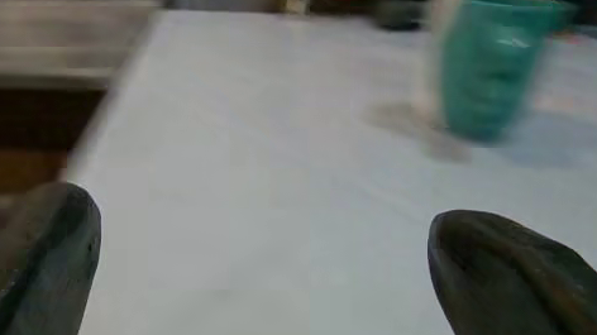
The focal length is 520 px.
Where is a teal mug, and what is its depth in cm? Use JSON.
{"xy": [495, 42], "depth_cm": 31.9}
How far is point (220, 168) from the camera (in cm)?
32.0
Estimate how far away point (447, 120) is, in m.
0.36
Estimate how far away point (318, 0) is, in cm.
78.8
